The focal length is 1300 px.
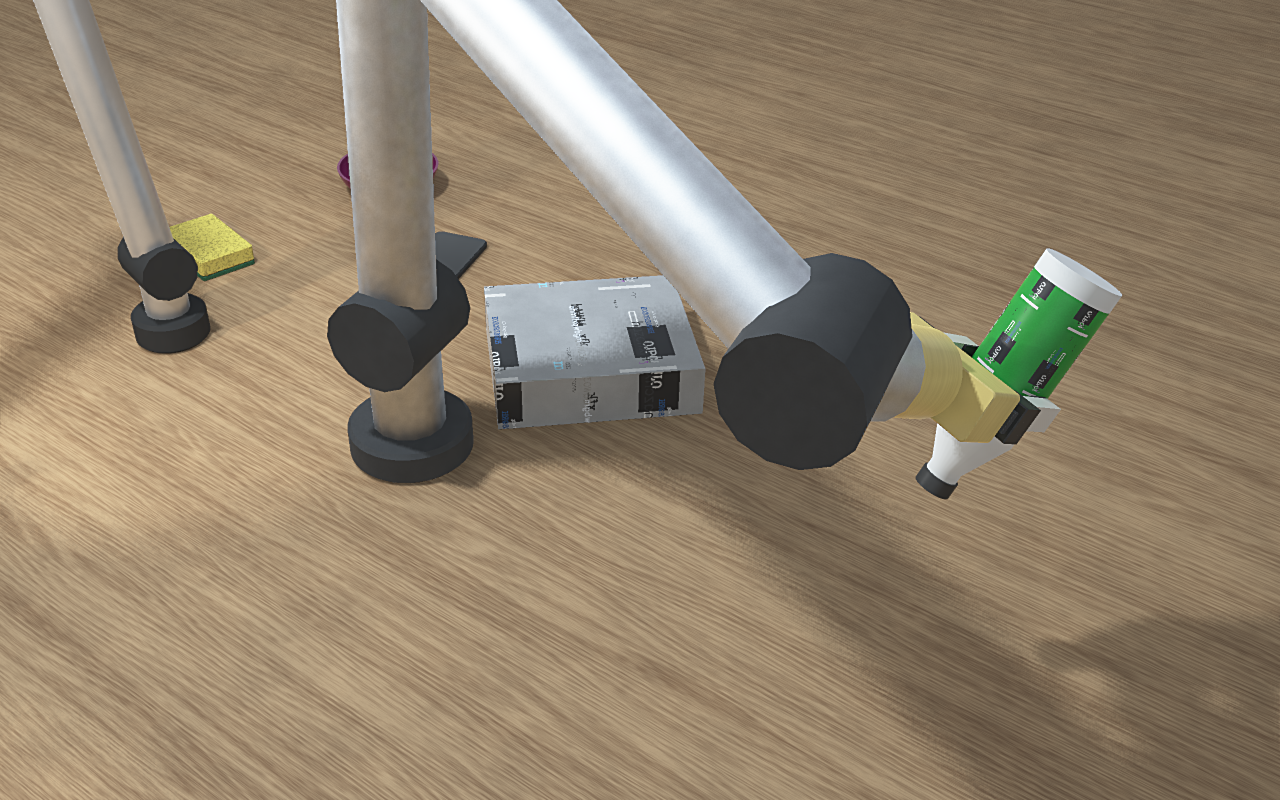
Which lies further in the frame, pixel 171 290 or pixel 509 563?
pixel 171 290

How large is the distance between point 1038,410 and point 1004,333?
0.08 metres

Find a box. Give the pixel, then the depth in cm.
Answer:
(591, 352), 133.0 cm

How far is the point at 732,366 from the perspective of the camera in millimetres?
743

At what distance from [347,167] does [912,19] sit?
1107 millimetres

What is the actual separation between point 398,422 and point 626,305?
302mm

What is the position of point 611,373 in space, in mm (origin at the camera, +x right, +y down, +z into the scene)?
(-28, -26, 1301)

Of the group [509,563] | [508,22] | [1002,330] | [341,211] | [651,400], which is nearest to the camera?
[508,22]

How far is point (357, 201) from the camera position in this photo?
1.10 meters

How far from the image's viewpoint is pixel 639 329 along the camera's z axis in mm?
1367

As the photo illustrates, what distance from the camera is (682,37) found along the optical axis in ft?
7.25

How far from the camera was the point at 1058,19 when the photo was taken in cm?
232.4

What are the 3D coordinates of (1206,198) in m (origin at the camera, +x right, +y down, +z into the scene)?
(0.769, -0.273, 1.770)

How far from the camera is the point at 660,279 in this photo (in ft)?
4.76

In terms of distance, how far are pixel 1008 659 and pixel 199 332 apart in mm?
901

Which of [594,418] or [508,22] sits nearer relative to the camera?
[508,22]

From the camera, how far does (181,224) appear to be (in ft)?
5.21

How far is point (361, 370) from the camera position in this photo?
3.896 feet
